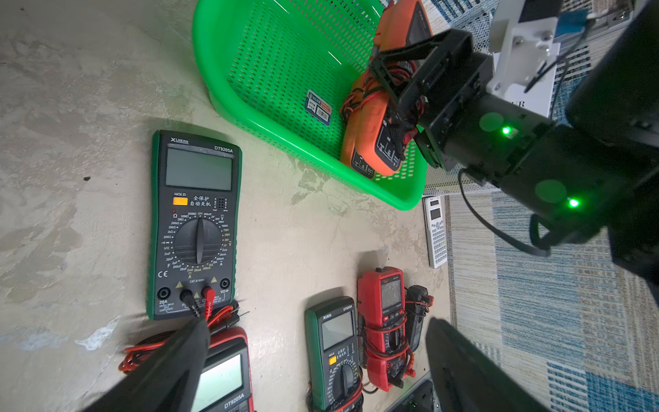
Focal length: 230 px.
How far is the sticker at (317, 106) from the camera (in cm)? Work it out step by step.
Real span ≈ 5.0 cm
Endpoints: (306, 98), (330, 117)
Span in pixels = sqrt((330 - 306)^2 + (117 - 98)^2) = 31 px
Distance from the camera = focal length * real span / span in pixels = 230 * 5.0 / 31 = 37.1 cm
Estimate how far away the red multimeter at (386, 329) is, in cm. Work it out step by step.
Real span ≈ 6.8 cm
Endpoints: (362, 332), (404, 327)
Span in pixels = sqrt((404 - 362)^2 + (332 - 327)^2) = 42 px
Distance from the camera = focal length * real span / span in pixels = 230 * 6.8 / 42 = 37.2 cm
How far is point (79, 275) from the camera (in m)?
0.193
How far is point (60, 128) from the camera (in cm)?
19.2
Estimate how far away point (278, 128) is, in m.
0.215
